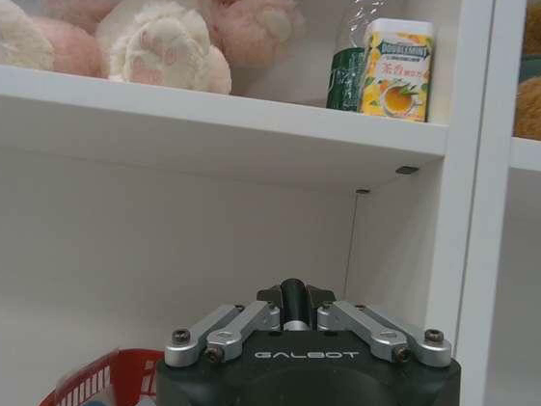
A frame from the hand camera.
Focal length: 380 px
For pixel <286, 131> versus pixel <491, 339>, the deeper object is pixel <491, 339>.
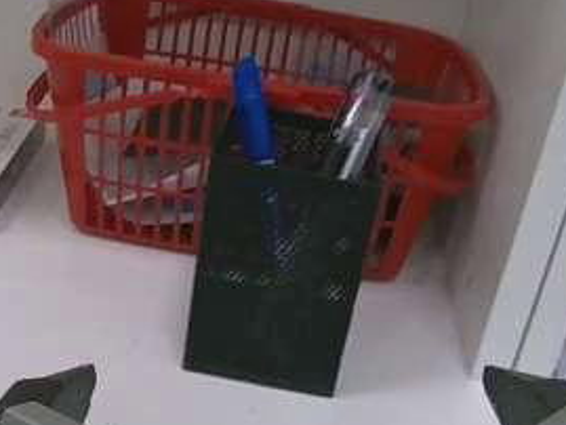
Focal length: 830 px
For the black pen cup at <283, 270> versus pixel <449, 367>, the deeper object is pixel <449, 367>.
